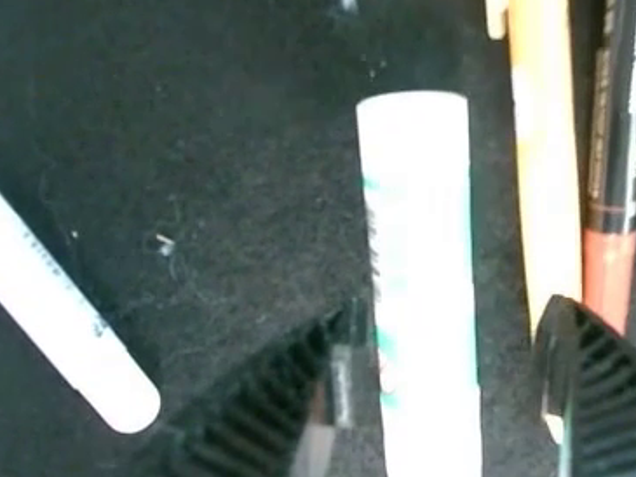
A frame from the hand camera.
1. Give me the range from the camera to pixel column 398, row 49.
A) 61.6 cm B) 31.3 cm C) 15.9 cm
C)
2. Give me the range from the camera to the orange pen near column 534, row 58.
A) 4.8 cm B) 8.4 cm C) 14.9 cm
C)
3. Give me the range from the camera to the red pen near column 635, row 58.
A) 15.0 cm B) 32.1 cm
A)
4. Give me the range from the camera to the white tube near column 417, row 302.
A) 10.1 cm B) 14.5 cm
B)
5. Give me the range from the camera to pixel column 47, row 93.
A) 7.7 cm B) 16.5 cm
B)
